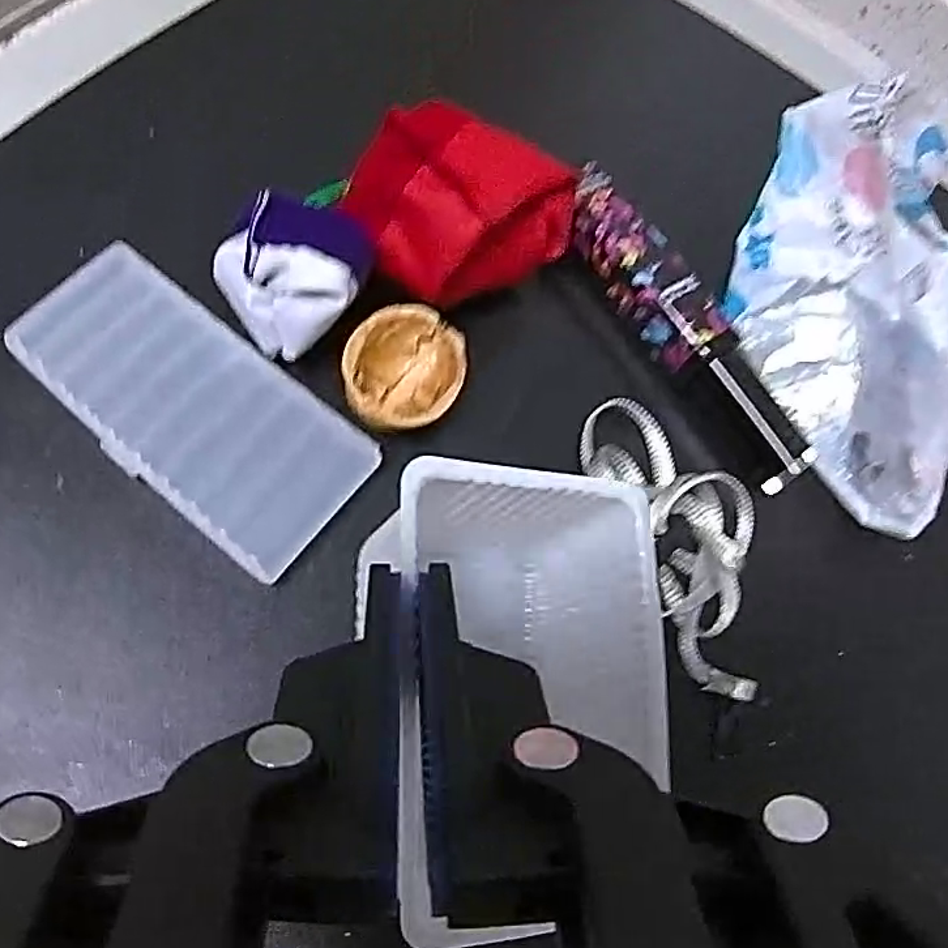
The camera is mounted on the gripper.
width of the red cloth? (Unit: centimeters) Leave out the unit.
6.3
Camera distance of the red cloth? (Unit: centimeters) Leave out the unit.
21.8
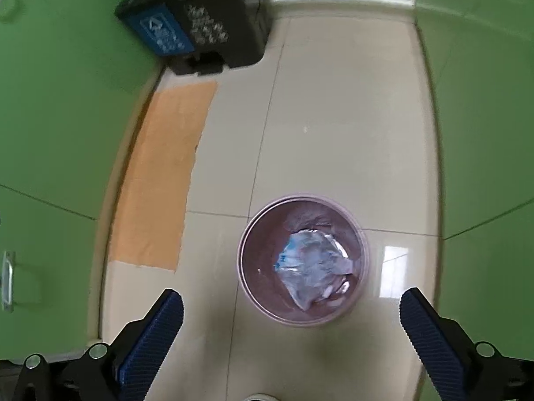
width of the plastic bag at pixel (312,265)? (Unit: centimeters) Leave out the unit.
13.9
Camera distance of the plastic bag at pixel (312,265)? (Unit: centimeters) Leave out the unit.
54.0
